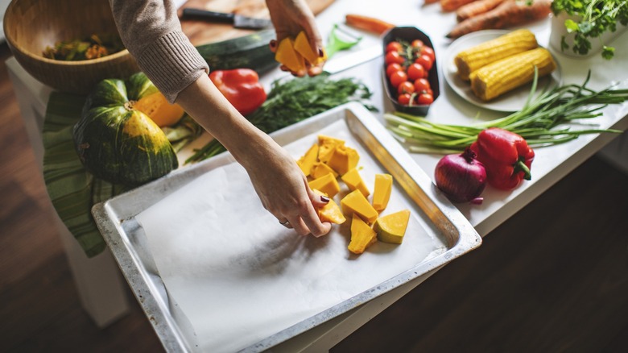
Question: Which is closer to the camera if you compare the kitchen knife at (227, 18) and the green cloth at (72, 174)?
Answer: The green cloth is nearer the lens.

Question: Which is at less depth: the white plate or the surface at (167, 183)?
Answer: Pretty sure it's the surface at (167, 183).

Question: What's the camera's distance to the fresh herb bunch at (519, 122)?
Answer: It's 97.7cm away.

